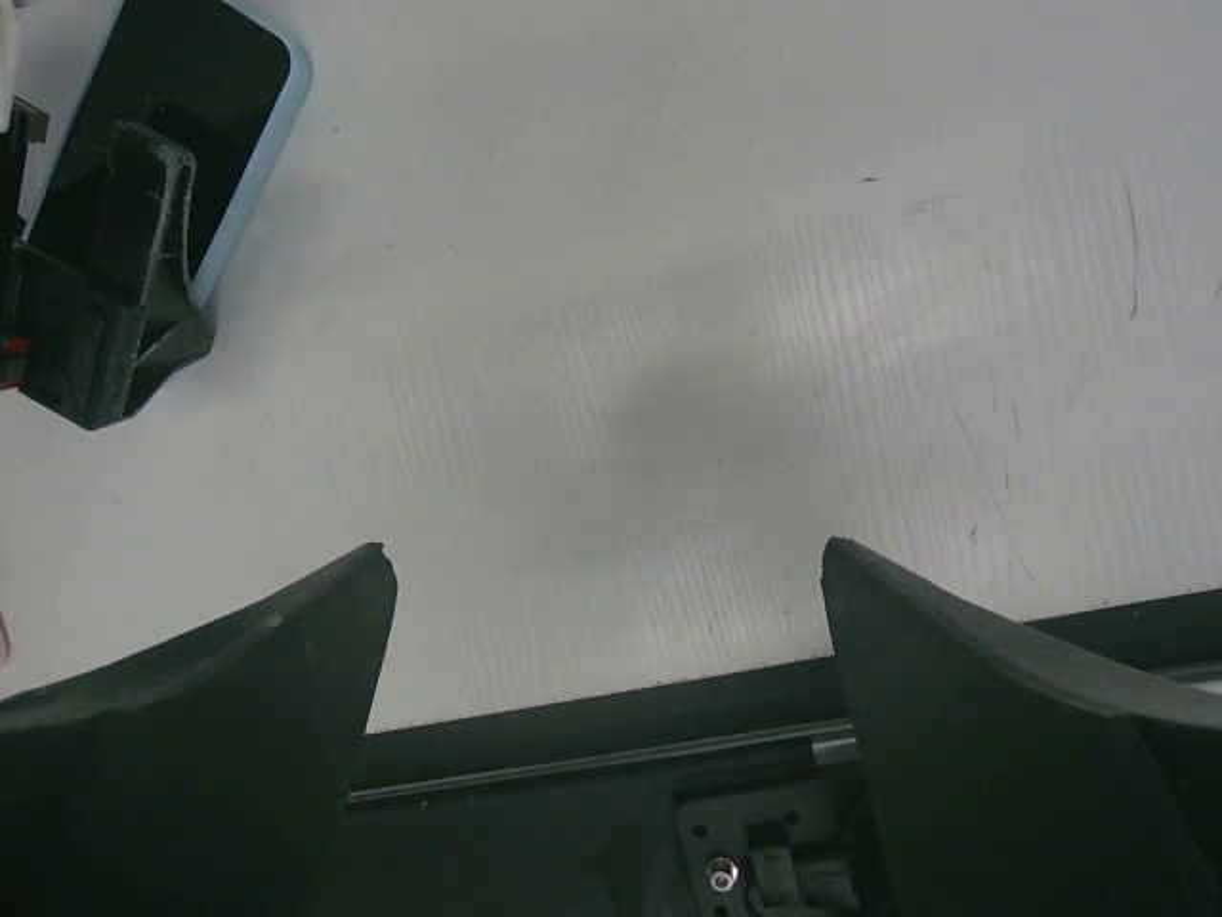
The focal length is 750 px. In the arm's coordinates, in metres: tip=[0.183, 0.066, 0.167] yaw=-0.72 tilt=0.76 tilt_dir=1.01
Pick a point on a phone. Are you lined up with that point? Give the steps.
Phone: pixel (201, 71)
Spot straight below the gripper: (669, 458)
Offset right in the image ~ -0.188 m
Offset up in the image ~ 0.155 m
Image right, in the arm's axes = (cos(yaw), sin(yaw)) = (cos(-0.72), sin(-0.72)) = (0.752, -0.659)
Image up, in the arm's axes = (-sin(yaw), cos(yaw)) = (0.659, 0.752)
Move = offset right * image right + offset up * image up = -0.188 * (0.752, -0.659) + 0.155 * (0.659, 0.752) = (-0.039, 0.240) m
Target = tip + move = (0.183, 0.066) + (-0.039, 0.240) = (0.144, 0.306) m
Distance to move = sqrt((-0.039)**2 + 0.240**2) = 0.243 m
Lined up (within 0.02 m)? 0.243 >= 0.02, so no
